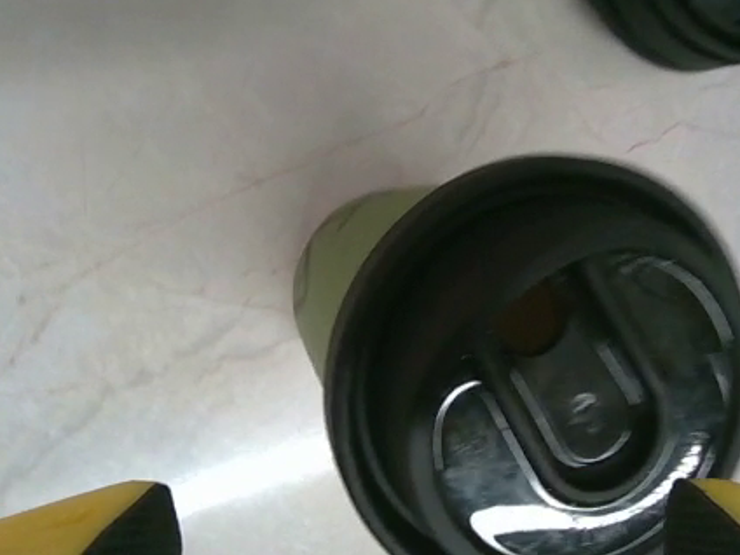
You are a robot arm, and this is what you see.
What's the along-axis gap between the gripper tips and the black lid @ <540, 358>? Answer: Around 3.1 cm
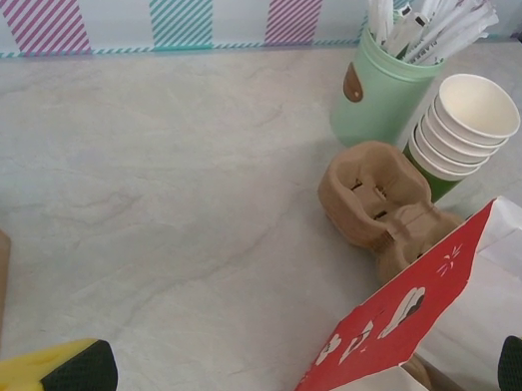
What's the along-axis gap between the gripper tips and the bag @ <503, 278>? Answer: Around 13.3 cm
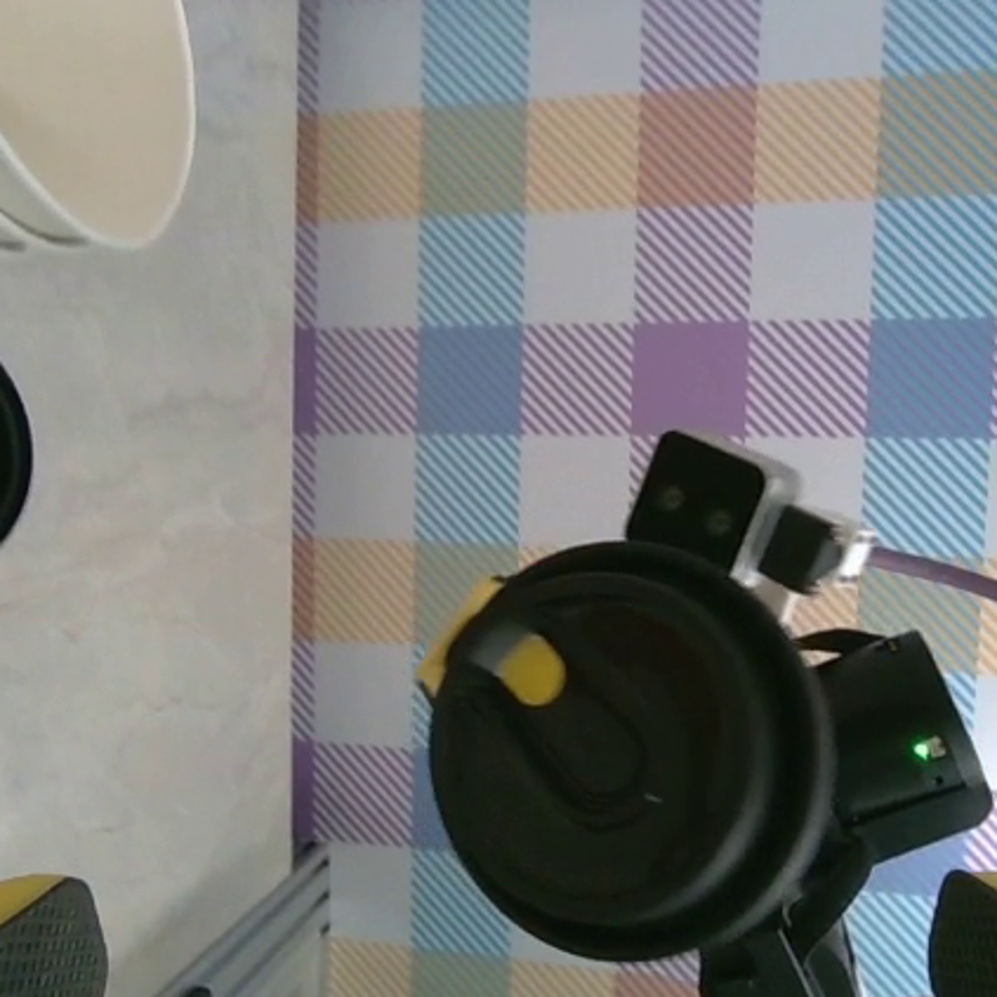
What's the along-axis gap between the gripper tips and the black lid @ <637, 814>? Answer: Around 8.6 cm
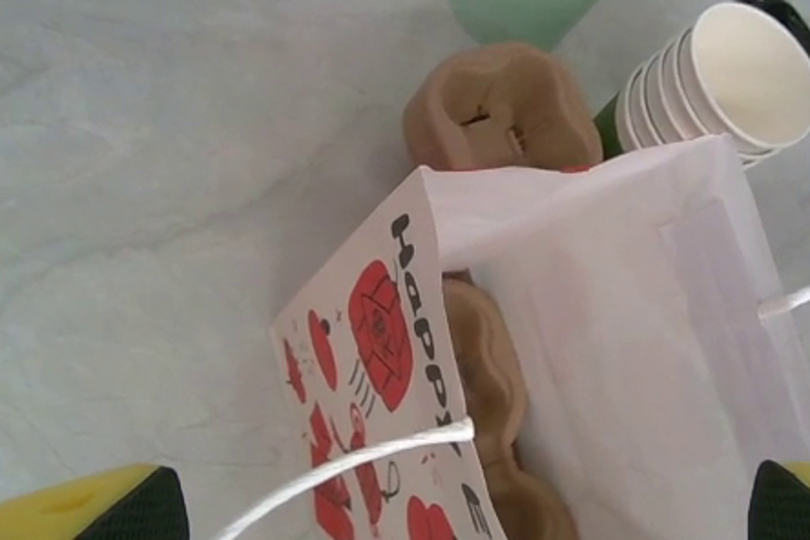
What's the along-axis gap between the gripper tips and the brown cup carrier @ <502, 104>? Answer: Around 38.1 cm
